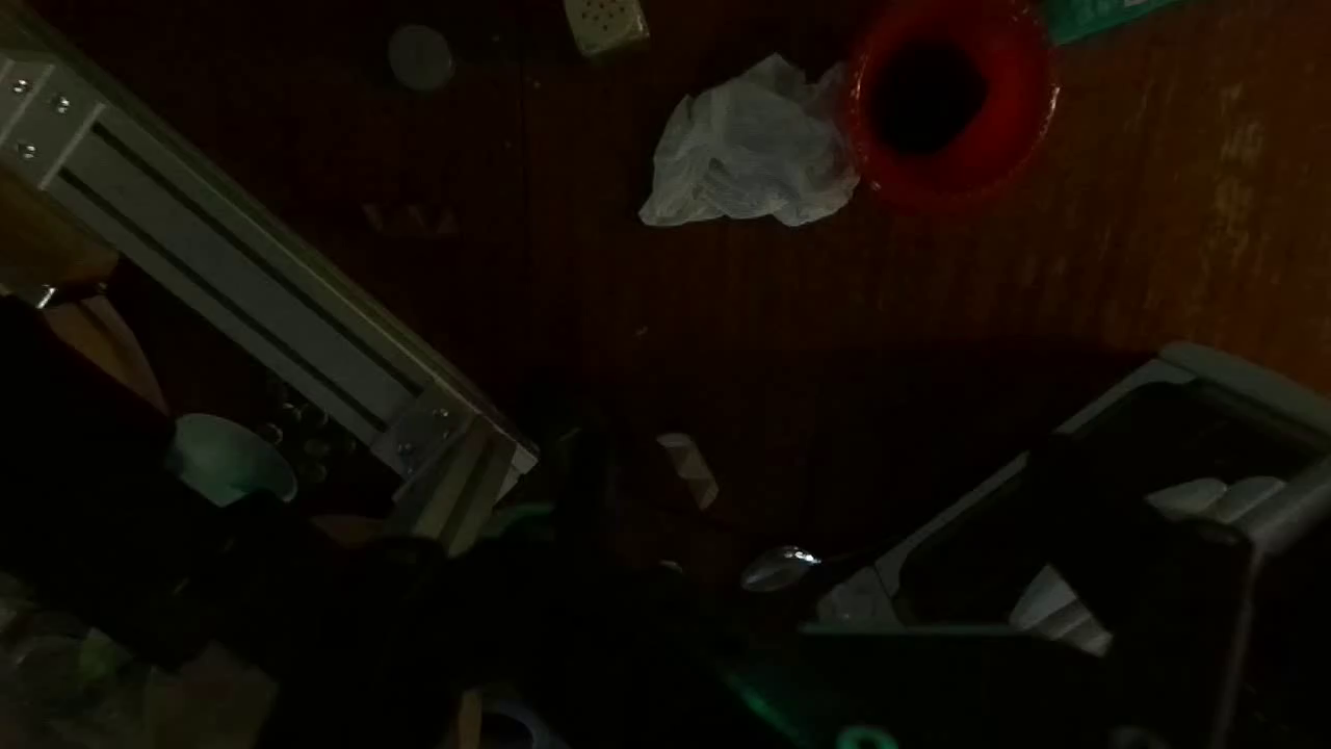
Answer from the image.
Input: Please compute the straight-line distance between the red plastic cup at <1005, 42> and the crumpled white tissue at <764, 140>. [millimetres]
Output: 175 mm
